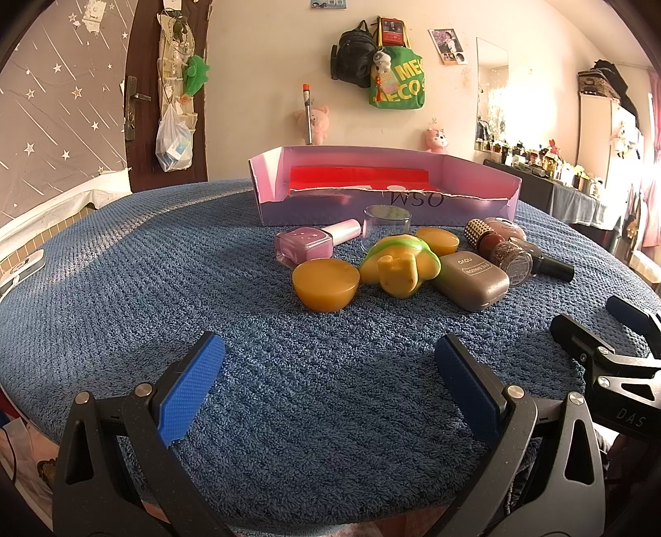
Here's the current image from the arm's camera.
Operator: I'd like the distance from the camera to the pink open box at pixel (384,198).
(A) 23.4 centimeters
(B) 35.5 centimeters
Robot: (A)
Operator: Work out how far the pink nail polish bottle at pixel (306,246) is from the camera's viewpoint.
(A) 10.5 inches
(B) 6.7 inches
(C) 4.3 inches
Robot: (B)
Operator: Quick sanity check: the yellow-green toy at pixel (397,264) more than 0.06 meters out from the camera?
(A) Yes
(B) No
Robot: (A)
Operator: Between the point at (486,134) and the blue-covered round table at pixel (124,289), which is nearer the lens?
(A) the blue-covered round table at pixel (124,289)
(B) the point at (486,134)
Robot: (A)
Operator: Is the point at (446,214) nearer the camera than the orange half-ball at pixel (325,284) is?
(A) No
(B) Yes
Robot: (A)
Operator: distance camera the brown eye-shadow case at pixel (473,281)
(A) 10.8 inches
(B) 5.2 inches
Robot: (B)
